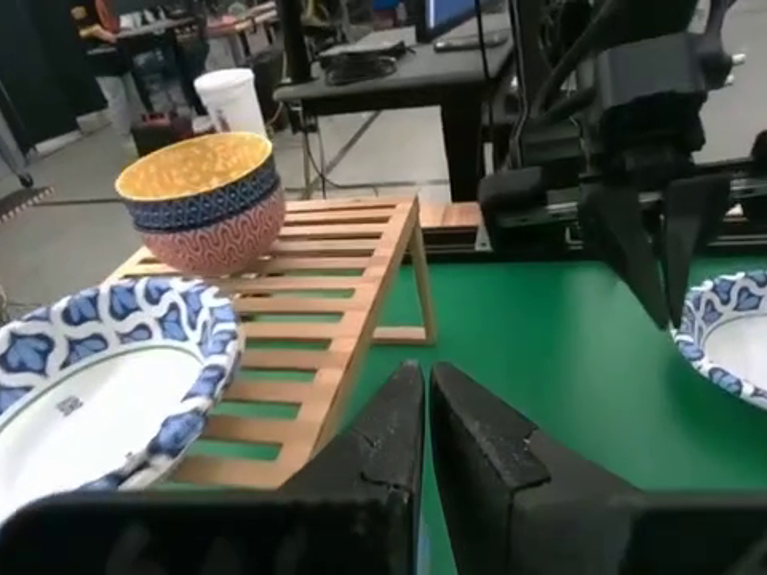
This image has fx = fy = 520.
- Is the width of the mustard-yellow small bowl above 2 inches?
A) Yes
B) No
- A
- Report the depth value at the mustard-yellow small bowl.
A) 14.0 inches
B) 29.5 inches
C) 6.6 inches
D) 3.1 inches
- A
